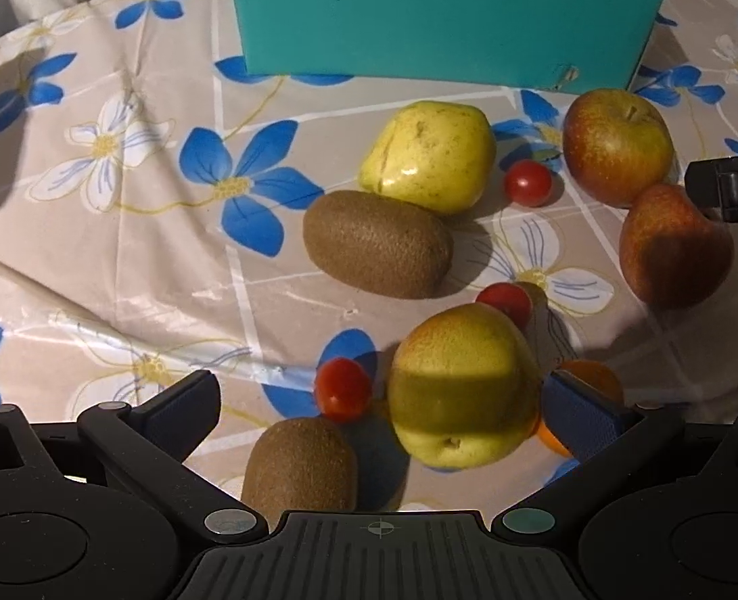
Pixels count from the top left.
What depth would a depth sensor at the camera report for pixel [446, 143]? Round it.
0.23 metres
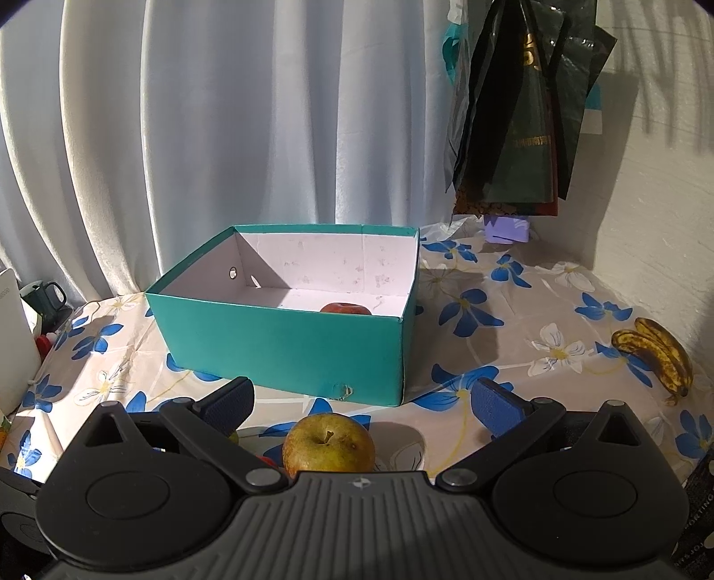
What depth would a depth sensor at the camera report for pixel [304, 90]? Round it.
0.47 metres
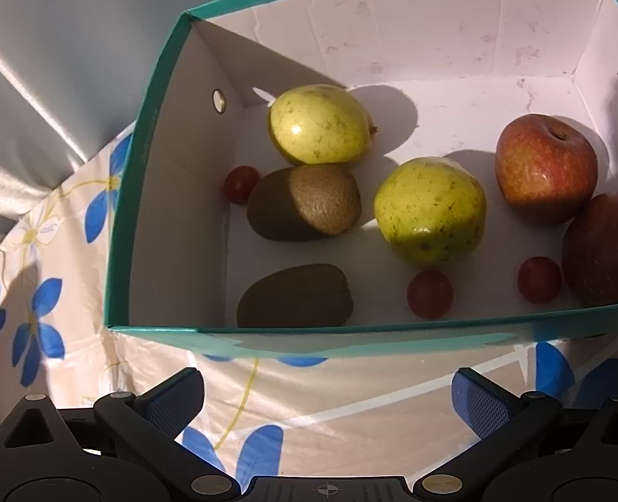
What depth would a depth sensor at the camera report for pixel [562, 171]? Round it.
0.17 metres
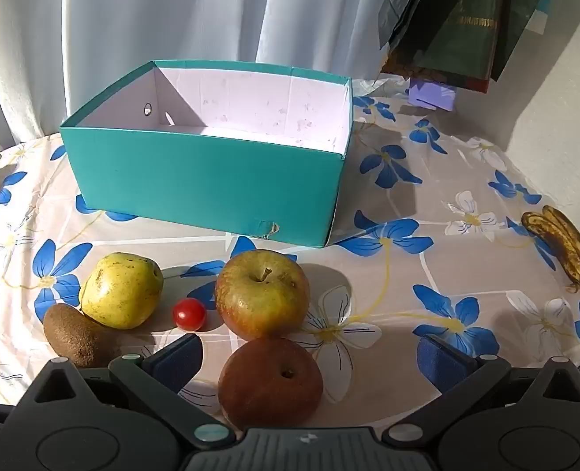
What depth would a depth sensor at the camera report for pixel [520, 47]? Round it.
0.41 metres
